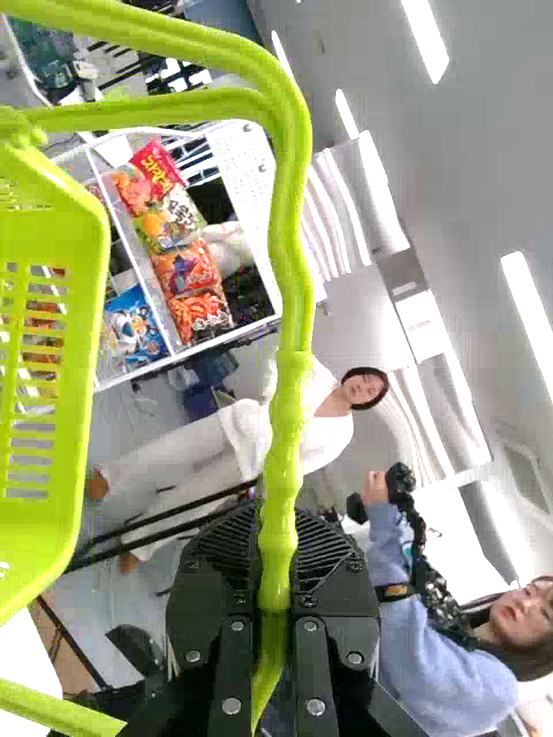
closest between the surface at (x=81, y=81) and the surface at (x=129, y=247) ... The surface at (x=129, y=247)
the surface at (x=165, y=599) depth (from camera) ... 2.67 metres
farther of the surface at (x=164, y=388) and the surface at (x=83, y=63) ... The surface at (x=164, y=388)
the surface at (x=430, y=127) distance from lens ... 3.21 metres
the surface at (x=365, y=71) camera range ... 4.02 metres
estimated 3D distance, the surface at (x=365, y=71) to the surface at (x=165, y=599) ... 4.50 metres
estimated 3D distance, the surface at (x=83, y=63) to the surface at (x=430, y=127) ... 2.48 metres
